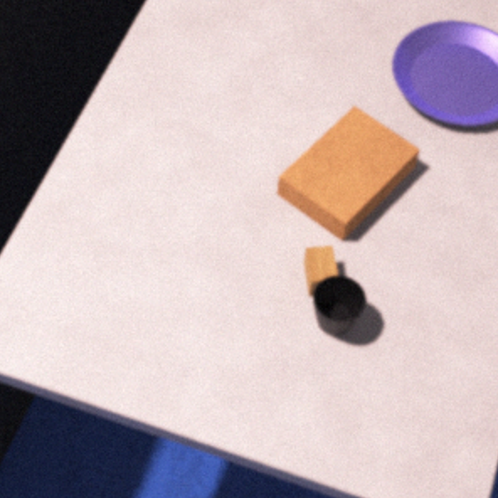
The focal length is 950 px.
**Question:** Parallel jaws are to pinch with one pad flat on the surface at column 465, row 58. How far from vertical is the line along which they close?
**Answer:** ~0°

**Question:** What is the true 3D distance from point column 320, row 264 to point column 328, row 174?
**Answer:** ~12 centimetres

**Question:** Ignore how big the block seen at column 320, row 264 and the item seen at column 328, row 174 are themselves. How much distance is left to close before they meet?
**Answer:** ~3 centimetres

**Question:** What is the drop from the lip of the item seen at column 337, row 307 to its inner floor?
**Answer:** ~5 centimetres

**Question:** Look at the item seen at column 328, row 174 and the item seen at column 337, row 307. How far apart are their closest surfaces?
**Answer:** ~8 centimetres

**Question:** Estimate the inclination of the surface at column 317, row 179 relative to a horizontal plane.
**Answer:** ~0°

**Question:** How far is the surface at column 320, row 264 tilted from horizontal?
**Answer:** ~0°

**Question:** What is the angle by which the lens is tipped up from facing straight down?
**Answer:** ~33°

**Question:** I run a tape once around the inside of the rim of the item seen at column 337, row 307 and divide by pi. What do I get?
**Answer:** ~6 centimetres

